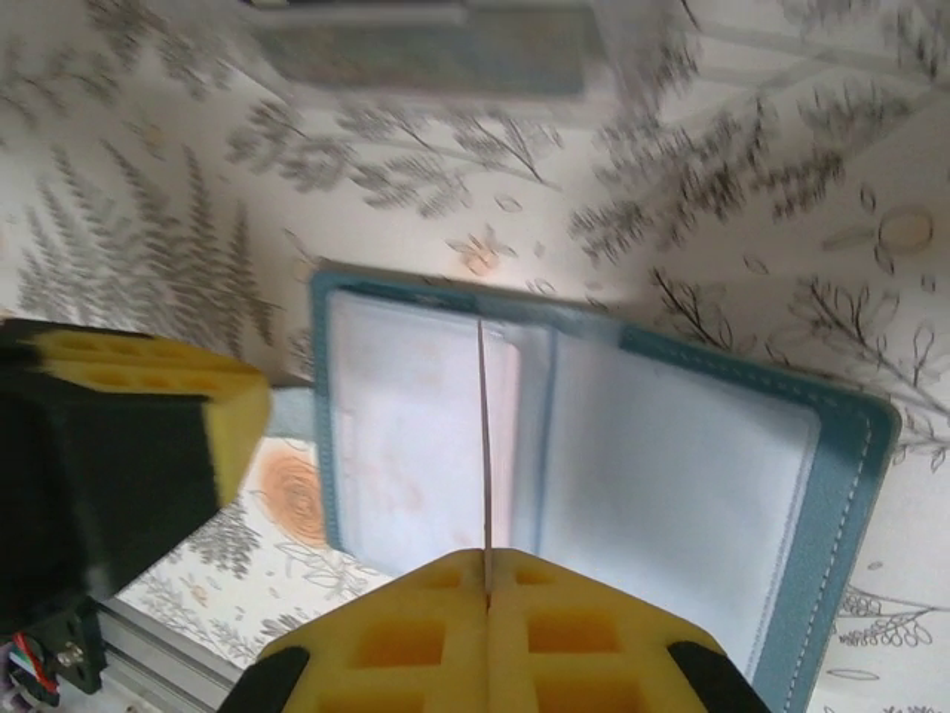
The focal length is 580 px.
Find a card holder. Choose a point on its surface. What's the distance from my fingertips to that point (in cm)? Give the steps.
Where the fingertips would meet: at (486, 577), depth ≈ 9.3 cm
Card holder: at (704, 482), depth ≈ 14.1 cm
Ahead = object depth - fingertip depth = 14.1 - 9.3 = 4.8 cm
Right of the fingertips ≈ 5.4 cm
Down from the fingertips ≈ -0.5 cm
Distance = sqrt(ahead^2 + right^2 + down^2) = sqrt(4.8^2 + 5.4^2 + (-0.5)^2) = 7.2 cm
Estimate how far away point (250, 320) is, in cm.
20.4
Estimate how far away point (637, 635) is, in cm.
6.4
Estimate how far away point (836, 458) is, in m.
0.12
